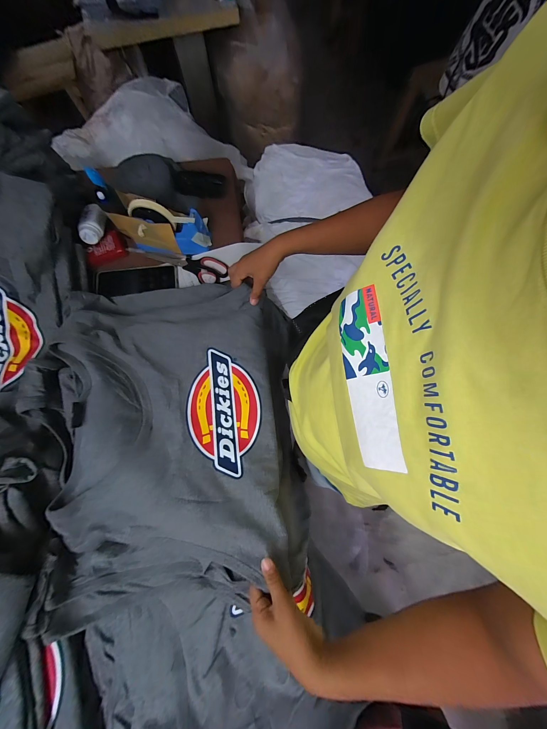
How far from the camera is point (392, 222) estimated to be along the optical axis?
216mm

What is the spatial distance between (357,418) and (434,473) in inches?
2.61

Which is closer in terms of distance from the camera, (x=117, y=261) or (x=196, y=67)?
(x=117, y=261)

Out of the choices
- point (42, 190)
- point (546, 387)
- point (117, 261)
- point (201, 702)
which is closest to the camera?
point (546, 387)

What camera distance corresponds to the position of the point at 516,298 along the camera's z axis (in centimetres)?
13.1

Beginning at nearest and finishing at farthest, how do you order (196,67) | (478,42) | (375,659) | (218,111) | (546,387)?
(546,387)
(375,659)
(478,42)
(196,67)
(218,111)

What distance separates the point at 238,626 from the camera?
38.9cm

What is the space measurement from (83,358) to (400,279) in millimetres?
504

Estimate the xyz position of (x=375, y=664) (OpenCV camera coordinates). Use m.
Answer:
(0.109, 0.321, 0.270)

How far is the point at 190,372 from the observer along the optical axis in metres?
0.490

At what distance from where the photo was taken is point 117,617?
38.4cm

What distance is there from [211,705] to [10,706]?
24.6cm

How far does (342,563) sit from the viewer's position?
1089mm

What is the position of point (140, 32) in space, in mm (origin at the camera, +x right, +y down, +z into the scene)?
(-447, -1118, 847)

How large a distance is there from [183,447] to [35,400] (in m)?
0.244

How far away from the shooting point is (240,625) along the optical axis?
15.41 inches

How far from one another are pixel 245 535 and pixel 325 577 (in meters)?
0.337

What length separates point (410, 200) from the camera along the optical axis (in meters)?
0.204

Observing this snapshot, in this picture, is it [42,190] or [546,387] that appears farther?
[42,190]

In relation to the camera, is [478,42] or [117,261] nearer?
[117,261]

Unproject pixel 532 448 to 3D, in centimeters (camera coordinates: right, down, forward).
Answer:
(12.6, 4.1, 12.3)

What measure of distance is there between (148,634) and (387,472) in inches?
18.35

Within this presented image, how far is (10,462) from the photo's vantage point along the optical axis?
1.184ft
